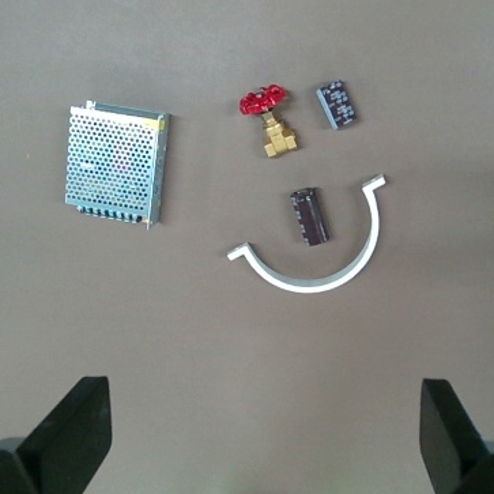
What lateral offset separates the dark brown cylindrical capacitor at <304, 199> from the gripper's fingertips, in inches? Just about 0.6 inches to the right.
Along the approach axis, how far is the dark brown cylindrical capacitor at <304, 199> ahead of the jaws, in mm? About 431 millimeters, forward only.
